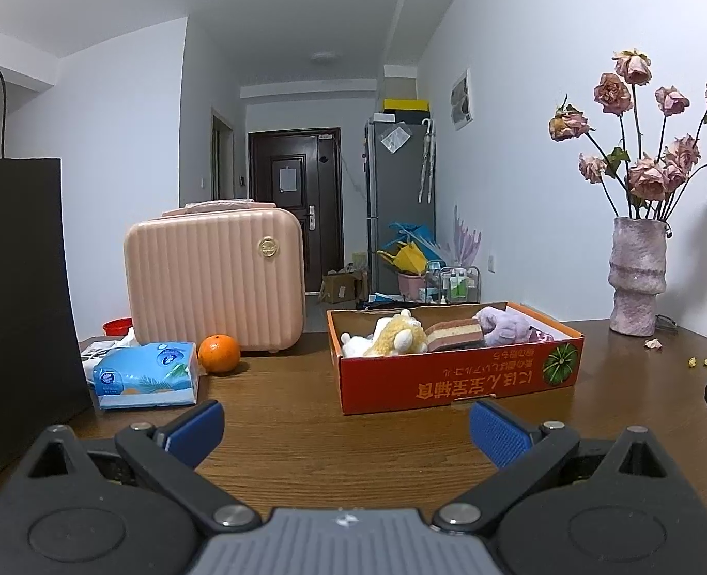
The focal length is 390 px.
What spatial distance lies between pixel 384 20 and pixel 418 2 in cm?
58.4

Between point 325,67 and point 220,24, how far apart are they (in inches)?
61.56

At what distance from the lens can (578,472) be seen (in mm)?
79

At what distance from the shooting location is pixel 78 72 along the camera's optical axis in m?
2.304

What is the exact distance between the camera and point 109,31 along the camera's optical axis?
2165mm

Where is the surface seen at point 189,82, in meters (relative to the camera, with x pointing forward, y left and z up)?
(2.590, 1.302, 1.658)

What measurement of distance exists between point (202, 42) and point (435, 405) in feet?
11.684

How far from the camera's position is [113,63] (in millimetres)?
2330

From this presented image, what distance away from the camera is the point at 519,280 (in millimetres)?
1689

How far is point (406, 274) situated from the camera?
2.900 meters

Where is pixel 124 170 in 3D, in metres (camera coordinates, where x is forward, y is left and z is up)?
(2.503, 1.753, 0.924)

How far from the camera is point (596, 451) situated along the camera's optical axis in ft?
0.260

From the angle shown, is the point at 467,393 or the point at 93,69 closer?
the point at 467,393

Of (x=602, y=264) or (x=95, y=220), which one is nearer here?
(x=602, y=264)

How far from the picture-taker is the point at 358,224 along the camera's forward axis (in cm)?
491.8

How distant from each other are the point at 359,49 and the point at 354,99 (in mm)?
1143

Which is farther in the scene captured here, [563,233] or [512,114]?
[512,114]
